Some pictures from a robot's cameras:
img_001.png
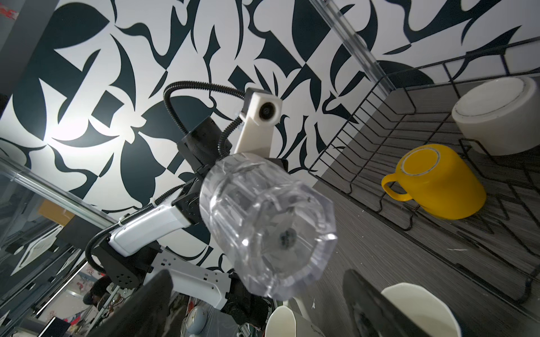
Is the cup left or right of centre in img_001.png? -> right
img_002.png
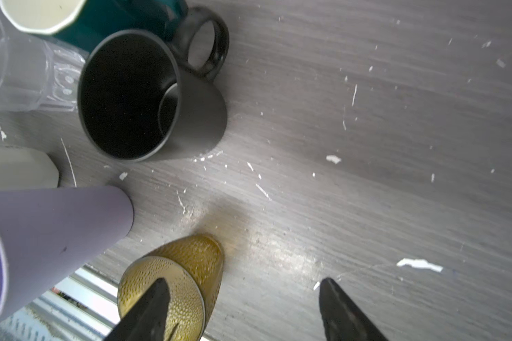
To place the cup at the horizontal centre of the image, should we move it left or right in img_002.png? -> right
